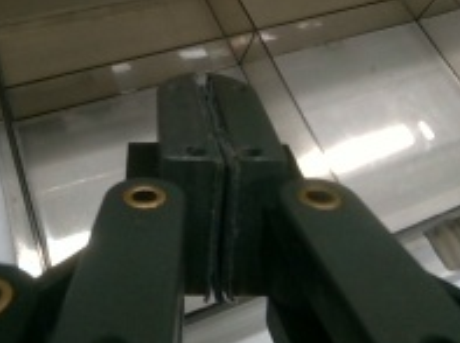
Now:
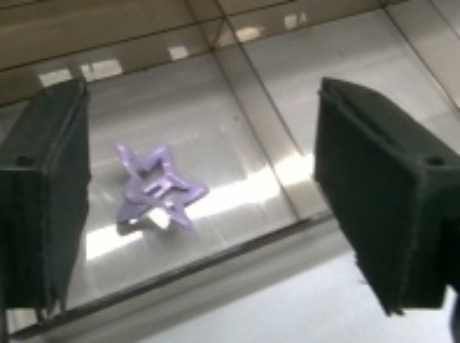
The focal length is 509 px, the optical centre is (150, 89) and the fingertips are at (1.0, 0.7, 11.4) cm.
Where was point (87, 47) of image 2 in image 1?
[112, 61]
